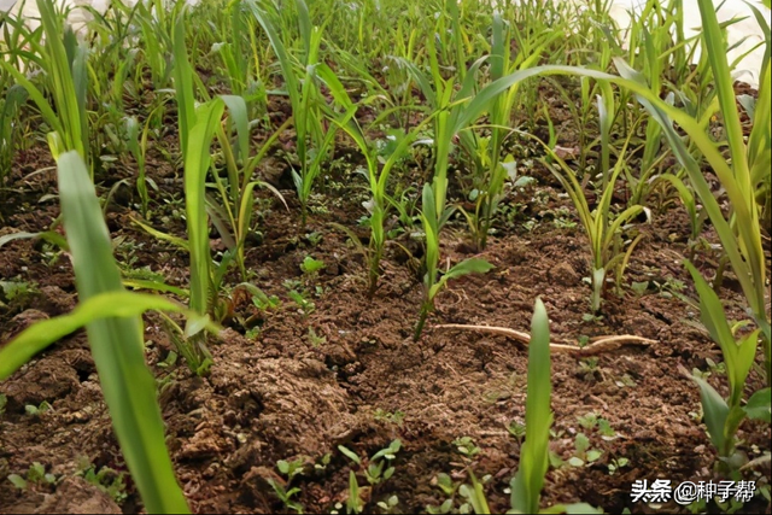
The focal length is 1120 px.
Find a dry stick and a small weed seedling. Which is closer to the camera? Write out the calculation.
Dry stick: pixel (556, 347), depth: about 63.7 cm
Small weed seedling: pixel (375, 462), depth: about 56.7 cm
Compare the depths: 56.7 < 63.7
Answer: small weed seedling
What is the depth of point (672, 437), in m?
0.566
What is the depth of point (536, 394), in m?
0.472
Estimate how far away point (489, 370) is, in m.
0.626
